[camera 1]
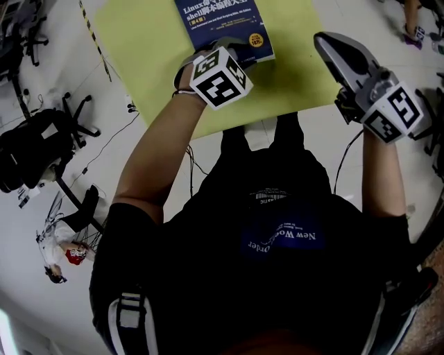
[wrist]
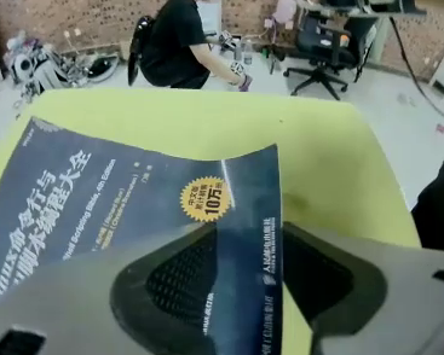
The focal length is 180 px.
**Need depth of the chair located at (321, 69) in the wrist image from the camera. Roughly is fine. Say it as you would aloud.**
one hundred thirty-six centimetres

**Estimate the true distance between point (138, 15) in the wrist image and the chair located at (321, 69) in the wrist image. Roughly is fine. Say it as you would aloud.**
two hundred thirty-one centimetres

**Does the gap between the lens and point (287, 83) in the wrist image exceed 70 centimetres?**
yes

